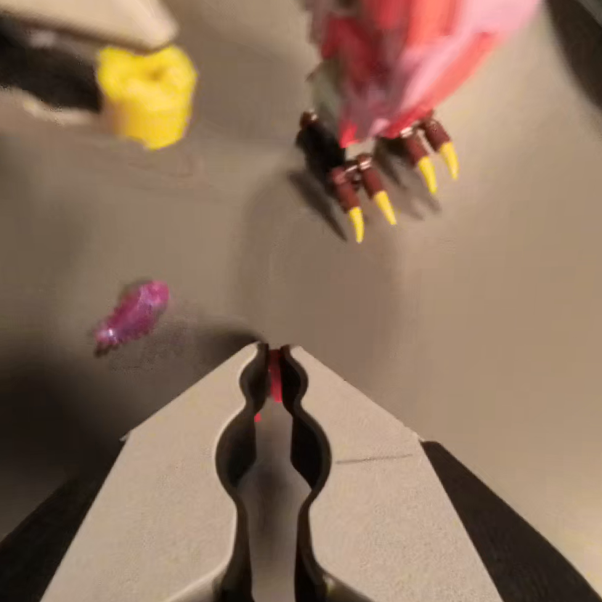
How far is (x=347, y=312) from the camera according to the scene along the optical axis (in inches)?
6.53

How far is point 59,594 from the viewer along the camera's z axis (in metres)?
0.06

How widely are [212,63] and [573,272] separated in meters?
0.14

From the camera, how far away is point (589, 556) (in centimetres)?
14.1

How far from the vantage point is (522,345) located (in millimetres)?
162

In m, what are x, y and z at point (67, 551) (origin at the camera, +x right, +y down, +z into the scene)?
(-0.035, 0.038, 0.066)

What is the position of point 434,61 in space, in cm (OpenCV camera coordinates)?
(2.6, -4.6, 11.3)

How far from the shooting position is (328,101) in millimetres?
150

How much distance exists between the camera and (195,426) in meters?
0.10

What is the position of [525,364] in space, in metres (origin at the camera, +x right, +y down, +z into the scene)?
(0.071, 0.023, 0.160)

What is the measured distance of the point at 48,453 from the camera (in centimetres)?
15.0

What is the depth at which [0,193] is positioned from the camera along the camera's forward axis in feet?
0.59

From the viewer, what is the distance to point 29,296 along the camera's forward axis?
167 mm
